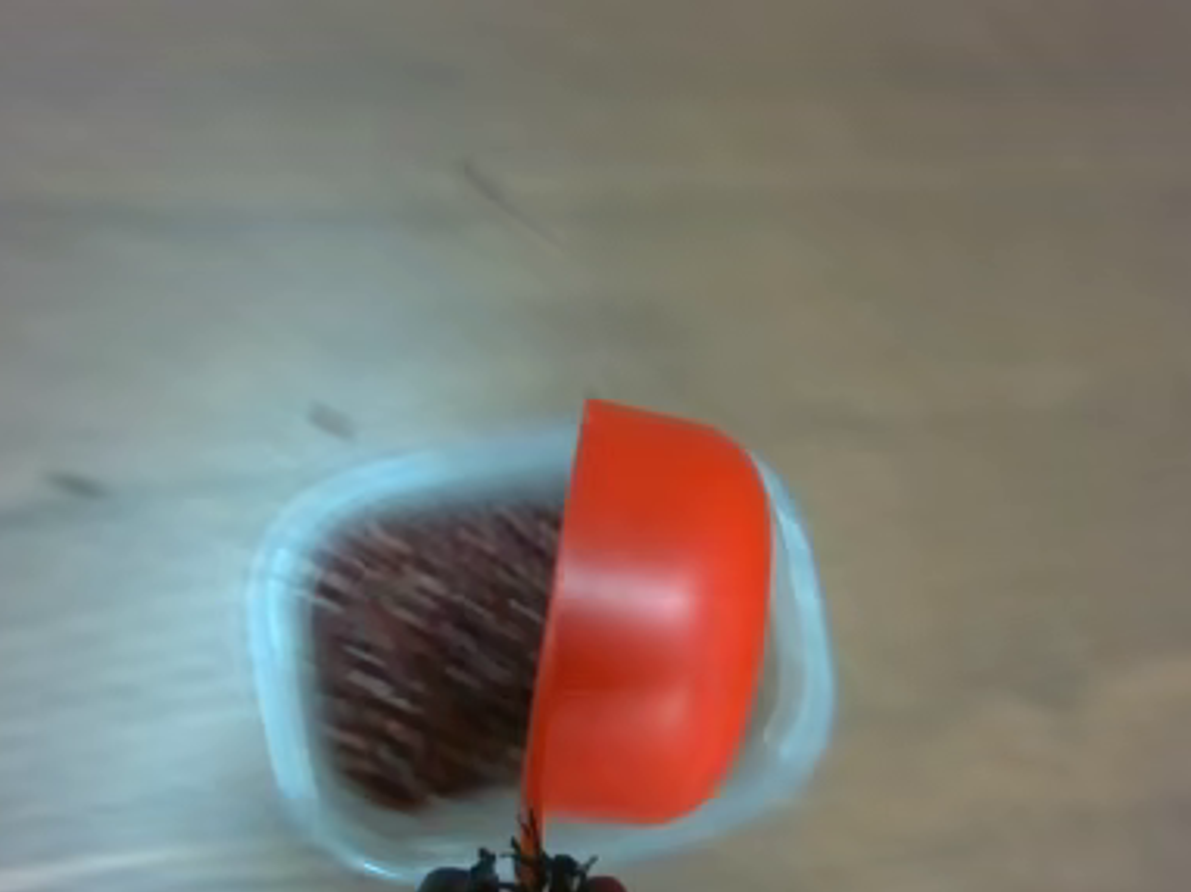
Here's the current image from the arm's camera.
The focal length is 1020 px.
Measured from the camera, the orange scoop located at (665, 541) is 0.126 m away.
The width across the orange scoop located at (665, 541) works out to 0.028 m.
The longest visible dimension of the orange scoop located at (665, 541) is 0.054 m.
